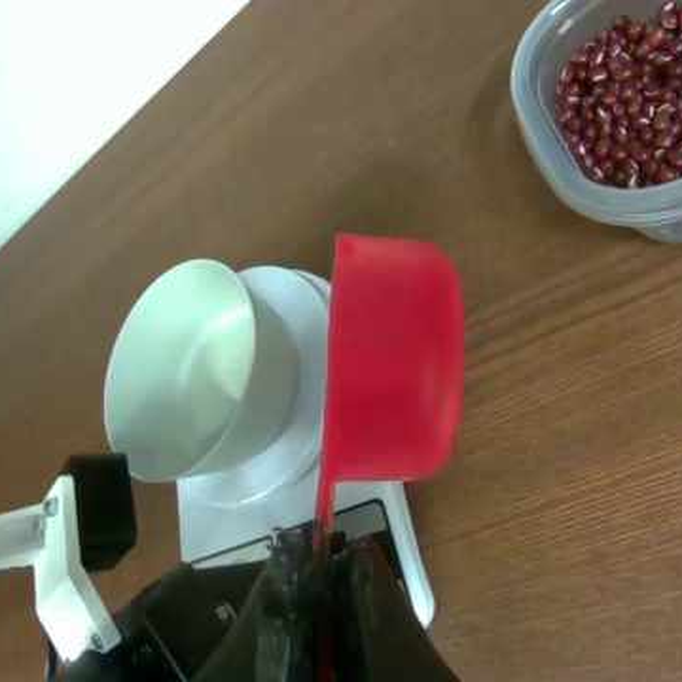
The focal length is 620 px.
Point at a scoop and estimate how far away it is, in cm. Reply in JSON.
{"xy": [394, 353], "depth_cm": 9.9}
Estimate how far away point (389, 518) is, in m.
0.295
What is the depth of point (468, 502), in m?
0.296
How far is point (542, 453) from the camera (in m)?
0.281
